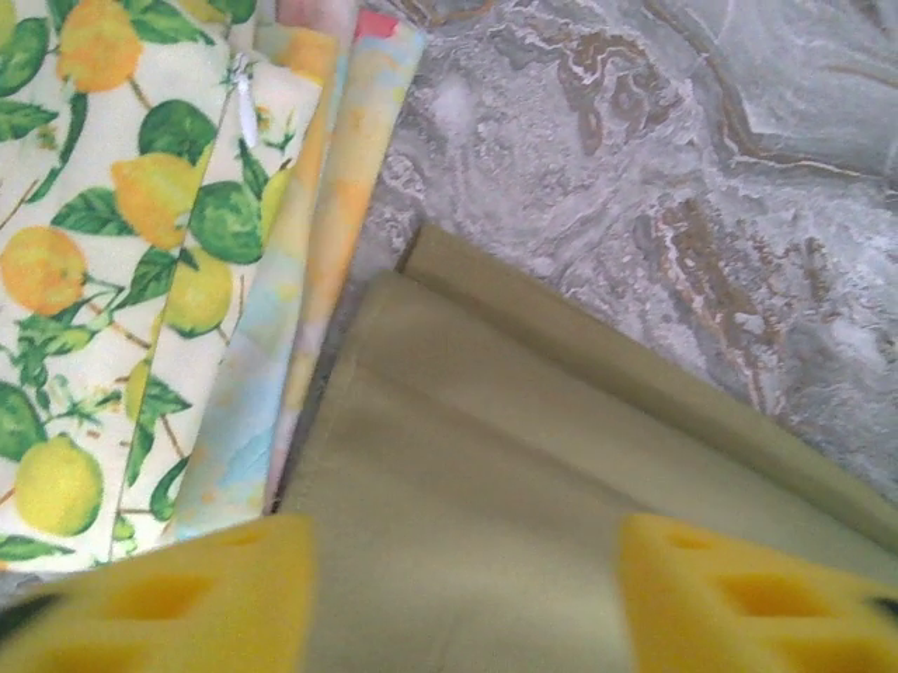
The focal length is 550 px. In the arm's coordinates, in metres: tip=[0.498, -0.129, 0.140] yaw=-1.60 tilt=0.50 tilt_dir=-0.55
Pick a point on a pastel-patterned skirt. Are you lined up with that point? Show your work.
Pastel-patterned skirt: at (302, 267)
Spot straight below the gripper: (384, 432)
Offset right in the picture ≈ -0.028 m
Offset up in the picture ≈ 0.057 m
Picture right, in the arm's axes = (cos(yaw), sin(yaw)) = (cos(-1.60), sin(-1.60)) = (-0.029, -1.000)
Picture up, in the arm's axes = (-sin(yaw), cos(yaw)) = (1.000, -0.029)
Move = offset right × picture right + offset up × picture up = -0.028 × (-0.029, -1.000) + 0.057 × (1.000, -0.029) = (0.058, 0.026) m
New position = tip + move = (0.498, -0.129) + (0.058, 0.026) = (0.556, -0.103) m
Length of the move = √(0.058² + 0.026²) = 0.064 m
Lined up (within 0.02 m)? 0.064 ≥ 0.02, so no
